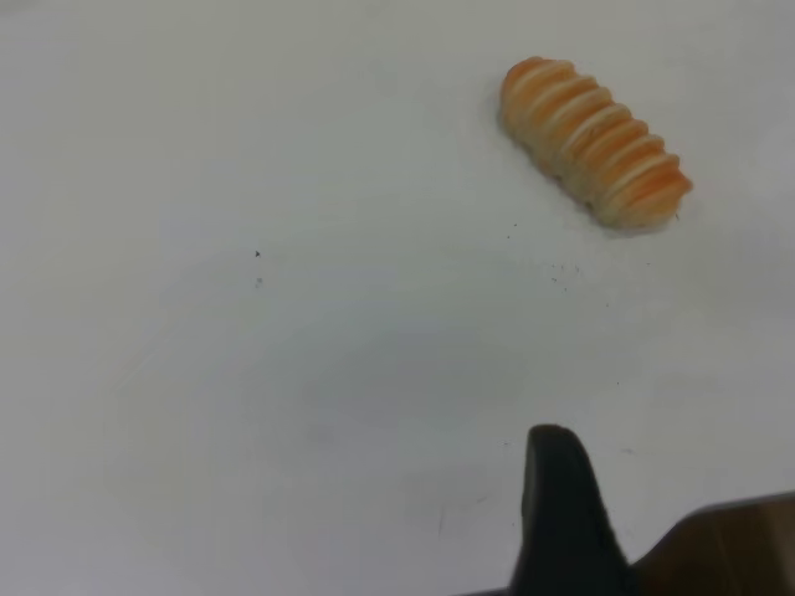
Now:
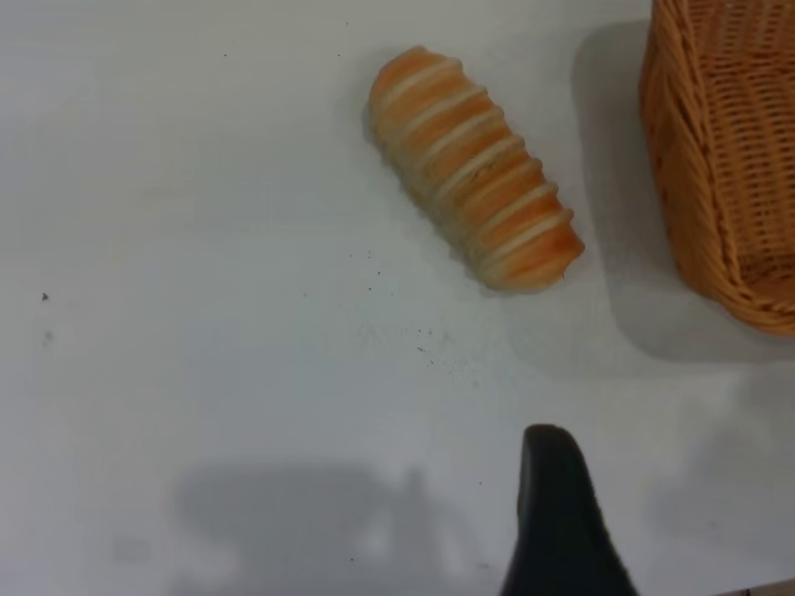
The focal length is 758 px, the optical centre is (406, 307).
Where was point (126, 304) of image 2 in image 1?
[316, 255]
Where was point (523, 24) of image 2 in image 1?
[622, 42]
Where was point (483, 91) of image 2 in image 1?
[592, 77]
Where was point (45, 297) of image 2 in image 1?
[257, 252]
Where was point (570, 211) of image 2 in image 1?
[675, 155]
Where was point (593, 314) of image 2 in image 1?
[706, 248]
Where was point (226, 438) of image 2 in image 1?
[395, 350]
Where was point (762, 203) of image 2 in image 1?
out of view
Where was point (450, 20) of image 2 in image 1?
[561, 45]
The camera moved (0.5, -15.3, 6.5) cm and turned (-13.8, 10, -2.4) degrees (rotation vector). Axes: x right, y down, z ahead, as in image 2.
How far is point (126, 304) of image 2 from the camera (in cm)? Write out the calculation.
In image 1: (316, 255)
Lens distortion: small
Without the rotation = (316, 255) rotated by (13.8, -10, 2.4) degrees = (175, 51)
Disparity in y = 51 - 304 = -253 px
Pixels from centre = 51 - 307 = -256 px
Depth = (focal length · move down - pixels from centre · move ahead) / disparity = (758 · (-15.3) - (-256) · 6.5) / (-253) = (-11597.4 - (-1664)) / (-253) = -9933.4 / (-253) = 39.3 cm
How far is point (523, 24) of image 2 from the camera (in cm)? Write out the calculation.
In image 1: (622, 42)
Lens distortion: small
Without the rotation = (622, 42) rotated by (13.8, -10, 2.4) degrees = (517, -164)
Disparity in y = -164 - 24 = -188 px
Pixels from centre = -164 - 307 = -471 px
Depth = (focal length · move down - pixels from centre · move ahead) / disparity = (758 · (-15.3) - (-471) · 6.5) / (-188) = (-11597.4 - (-3061.5)) / (-188) = -8535.9 / (-188) = 45.4 cm
